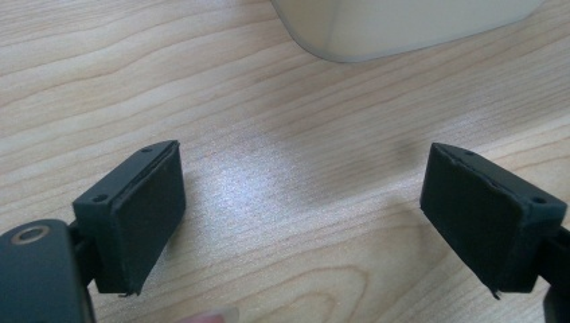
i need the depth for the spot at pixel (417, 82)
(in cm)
The depth is 13.0 cm.

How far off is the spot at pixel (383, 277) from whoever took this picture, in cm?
Estimated at 9.7 cm.

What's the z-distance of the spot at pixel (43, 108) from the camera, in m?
Somewhere near 0.114 m.

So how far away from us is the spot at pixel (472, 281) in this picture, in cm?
Close to 9.8 cm.

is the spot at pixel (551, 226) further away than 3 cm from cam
Yes.

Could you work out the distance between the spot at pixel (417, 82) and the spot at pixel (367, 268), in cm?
~8.5 cm

